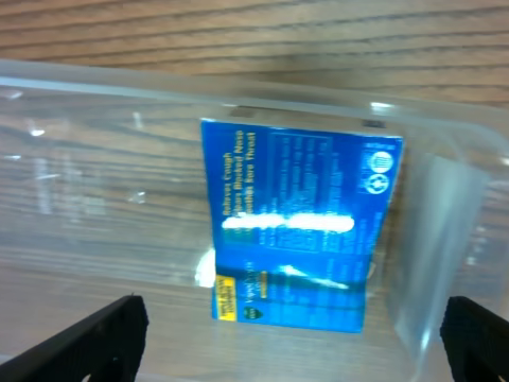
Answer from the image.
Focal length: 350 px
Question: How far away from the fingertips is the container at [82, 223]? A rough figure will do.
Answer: About 0.17 meters.

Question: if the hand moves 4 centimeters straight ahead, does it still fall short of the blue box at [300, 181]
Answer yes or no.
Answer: Yes.

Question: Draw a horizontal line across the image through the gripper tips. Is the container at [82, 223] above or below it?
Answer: Above.

